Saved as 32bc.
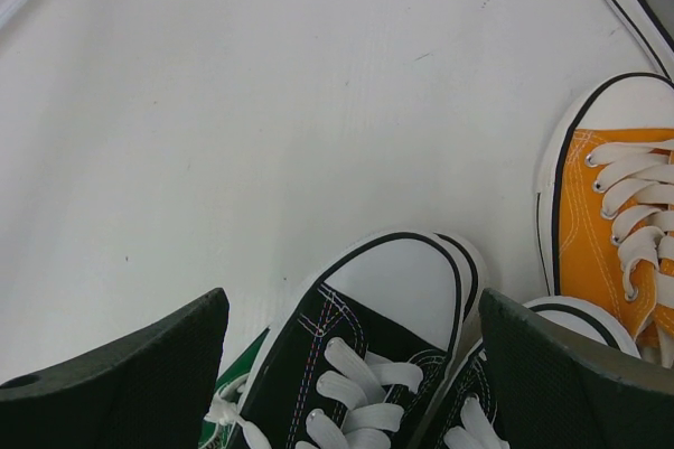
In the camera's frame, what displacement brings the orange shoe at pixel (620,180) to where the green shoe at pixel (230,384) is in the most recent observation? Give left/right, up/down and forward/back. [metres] Left 0.214m, down 0.110m, back 0.008m
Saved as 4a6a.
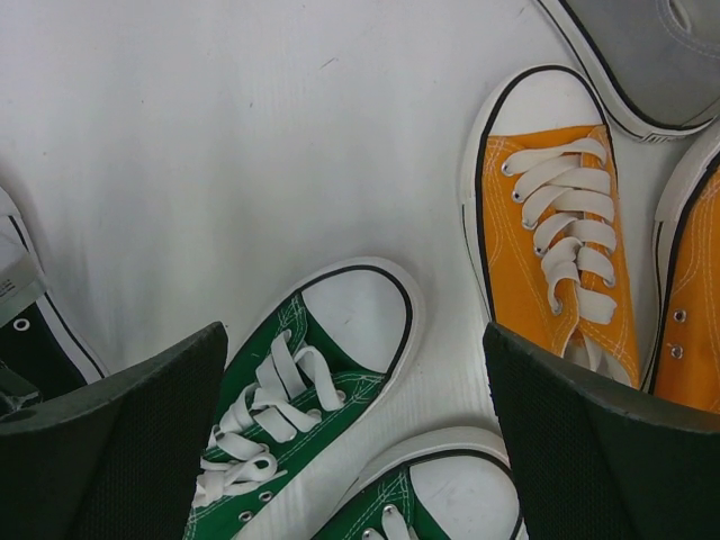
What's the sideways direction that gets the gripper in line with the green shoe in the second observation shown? Left
